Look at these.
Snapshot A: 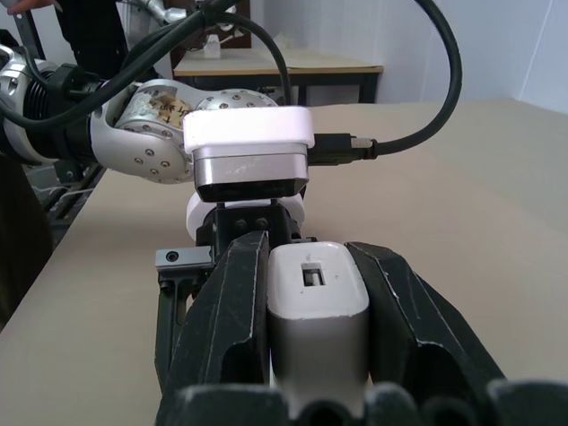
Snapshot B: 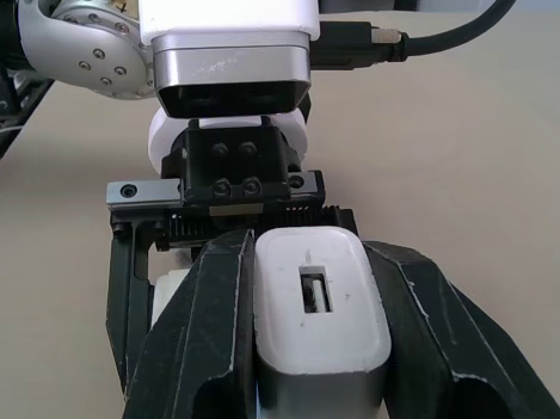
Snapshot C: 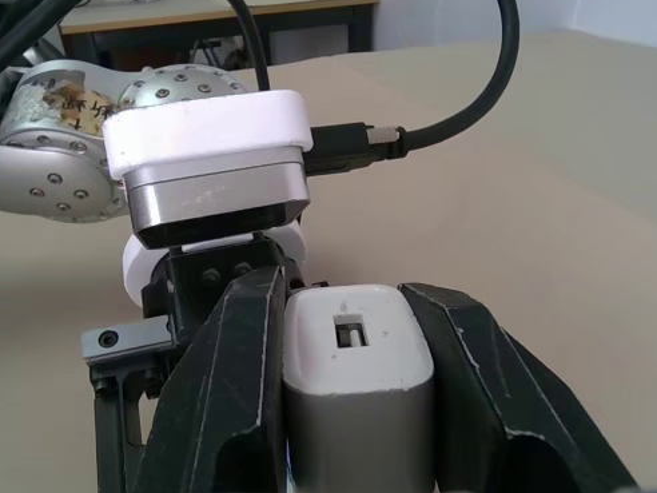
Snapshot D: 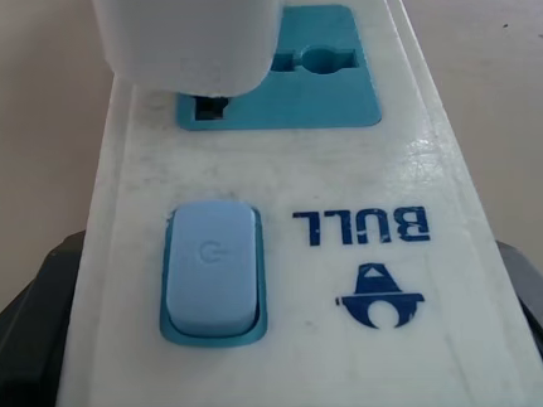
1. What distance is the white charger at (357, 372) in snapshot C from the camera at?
roughly 7 cm
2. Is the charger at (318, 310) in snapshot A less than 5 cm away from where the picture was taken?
no
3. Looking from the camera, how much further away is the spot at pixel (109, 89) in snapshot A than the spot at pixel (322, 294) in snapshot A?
roughly 7 cm
